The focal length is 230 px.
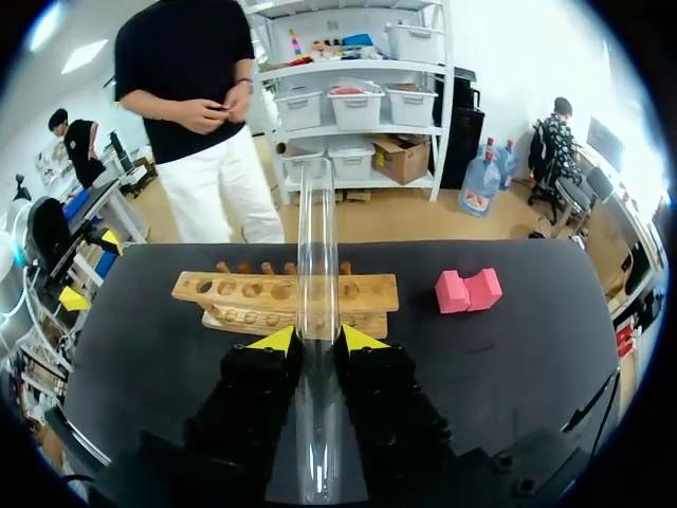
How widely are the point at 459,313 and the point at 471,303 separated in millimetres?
22

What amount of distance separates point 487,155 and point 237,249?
1594mm

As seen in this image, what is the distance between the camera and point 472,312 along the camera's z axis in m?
0.241

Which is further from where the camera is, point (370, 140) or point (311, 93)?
point (370, 140)

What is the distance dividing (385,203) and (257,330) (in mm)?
1491

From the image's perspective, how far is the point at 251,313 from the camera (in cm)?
26.4

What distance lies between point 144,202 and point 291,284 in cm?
326.5

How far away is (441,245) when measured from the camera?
0.324 m

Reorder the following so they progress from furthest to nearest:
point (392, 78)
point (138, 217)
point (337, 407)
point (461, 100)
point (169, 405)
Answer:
point (138, 217) > point (392, 78) > point (461, 100) > point (169, 405) > point (337, 407)

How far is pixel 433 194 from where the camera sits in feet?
4.972

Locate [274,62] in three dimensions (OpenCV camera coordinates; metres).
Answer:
(-0.374, -1.368, 1.218)

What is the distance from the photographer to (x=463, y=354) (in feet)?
0.683

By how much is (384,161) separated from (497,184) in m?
0.850

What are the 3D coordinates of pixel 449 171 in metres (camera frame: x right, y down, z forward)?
(0.984, -0.590, 1.506)

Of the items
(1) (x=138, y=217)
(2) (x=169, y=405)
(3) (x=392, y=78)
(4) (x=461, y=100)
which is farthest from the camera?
(1) (x=138, y=217)

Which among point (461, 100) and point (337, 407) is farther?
point (461, 100)

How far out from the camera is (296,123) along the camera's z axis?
1.216 meters

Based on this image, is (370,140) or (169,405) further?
(370,140)

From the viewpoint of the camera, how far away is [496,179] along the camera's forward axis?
1.145m

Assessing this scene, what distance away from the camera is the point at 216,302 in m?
0.202

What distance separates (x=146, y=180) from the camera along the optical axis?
8.671ft

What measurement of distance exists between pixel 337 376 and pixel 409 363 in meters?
0.035

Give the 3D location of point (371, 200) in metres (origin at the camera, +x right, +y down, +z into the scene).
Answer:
(0.351, -0.342, 1.624)
